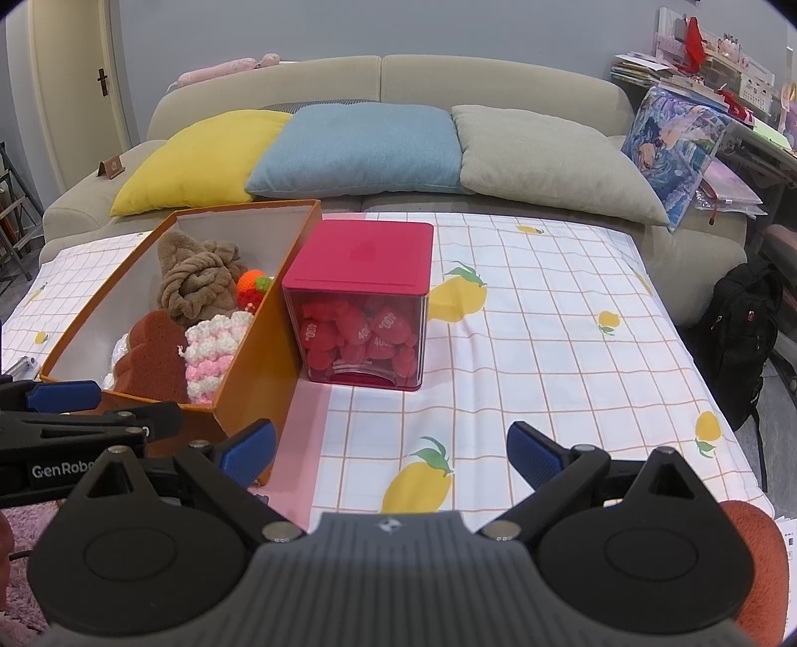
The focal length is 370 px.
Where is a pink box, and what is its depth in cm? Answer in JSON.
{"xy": [355, 286], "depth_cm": 28.6}
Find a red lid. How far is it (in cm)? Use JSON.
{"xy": [372, 257], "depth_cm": 31.3}
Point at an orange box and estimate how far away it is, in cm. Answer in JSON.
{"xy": [269, 232], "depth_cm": 44.0}
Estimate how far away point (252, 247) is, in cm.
45.6
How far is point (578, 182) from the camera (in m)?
0.585
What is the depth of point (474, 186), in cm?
61.6
